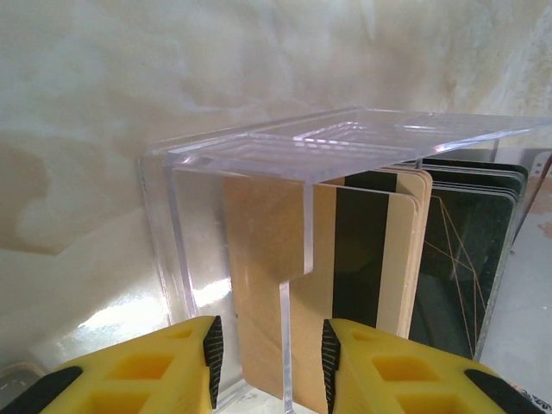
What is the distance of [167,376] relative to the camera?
0.06 m

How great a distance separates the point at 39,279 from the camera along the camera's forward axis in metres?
0.08

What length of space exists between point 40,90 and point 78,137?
1.2 cm

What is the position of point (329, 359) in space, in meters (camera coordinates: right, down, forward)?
(0.016, 0.039, 0.089)

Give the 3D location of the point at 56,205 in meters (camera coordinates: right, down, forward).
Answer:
(-0.051, -0.001, 0.081)

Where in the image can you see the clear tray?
[164,224]

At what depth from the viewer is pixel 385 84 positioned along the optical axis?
15.2 cm

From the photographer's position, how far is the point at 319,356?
108 millimetres

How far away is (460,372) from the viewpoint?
0.205 feet

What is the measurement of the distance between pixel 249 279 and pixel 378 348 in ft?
0.15

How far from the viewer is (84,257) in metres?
0.09

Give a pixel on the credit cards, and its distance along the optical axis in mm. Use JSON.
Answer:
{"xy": [379, 259], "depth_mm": 87}

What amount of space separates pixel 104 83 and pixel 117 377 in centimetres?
6.5

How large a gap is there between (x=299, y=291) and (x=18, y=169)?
0.256 ft

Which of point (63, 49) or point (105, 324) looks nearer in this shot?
point (63, 49)

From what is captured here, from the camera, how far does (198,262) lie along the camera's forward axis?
0.11 m

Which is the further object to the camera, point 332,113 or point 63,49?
point 332,113

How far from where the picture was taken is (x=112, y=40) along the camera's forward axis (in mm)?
79

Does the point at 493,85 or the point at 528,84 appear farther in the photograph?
the point at 528,84
